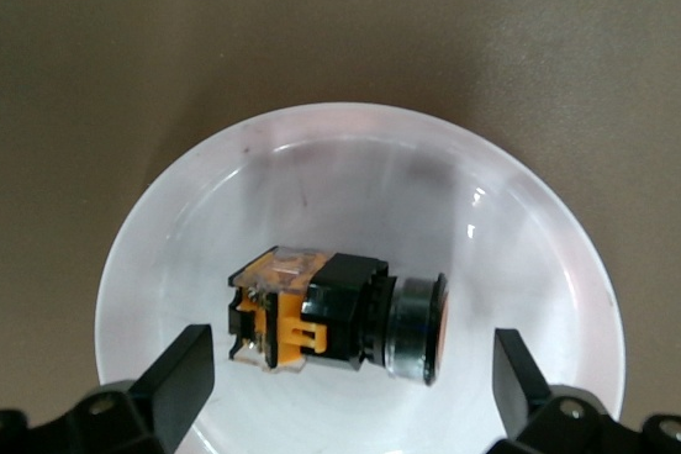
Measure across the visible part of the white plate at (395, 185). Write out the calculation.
Real size ≈ 17.6 cm
Edge pixels: (101, 281), (608, 281)
Size in pixels = 608 − 101 = 507 px
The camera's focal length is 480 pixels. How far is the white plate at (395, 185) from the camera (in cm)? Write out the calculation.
Distance from the camera = focal length × real size ÷ size in pixels = 480 × 17.6 ÷ 507 = 16.7 cm
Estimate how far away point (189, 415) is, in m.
0.13
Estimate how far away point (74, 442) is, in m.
0.10
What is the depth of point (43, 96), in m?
0.18
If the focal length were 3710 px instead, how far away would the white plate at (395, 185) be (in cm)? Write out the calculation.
Distance from the camera = focal length × real size ÷ size in pixels = 3710 × 17.6 ÷ 507 = 128.8 cm
